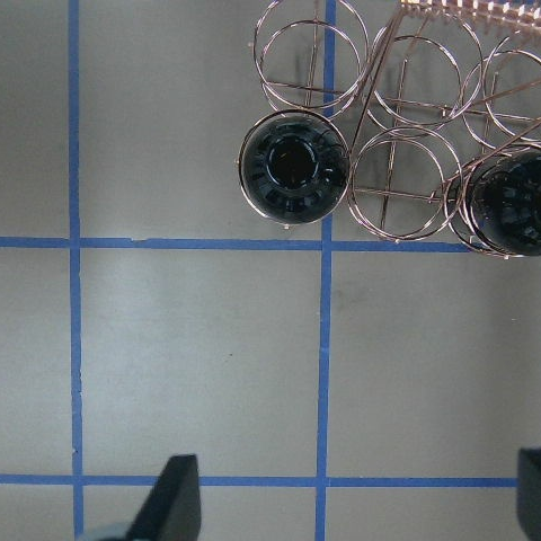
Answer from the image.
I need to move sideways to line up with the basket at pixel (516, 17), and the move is 5.9 centimeters to the right.
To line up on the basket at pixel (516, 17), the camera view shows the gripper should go up.
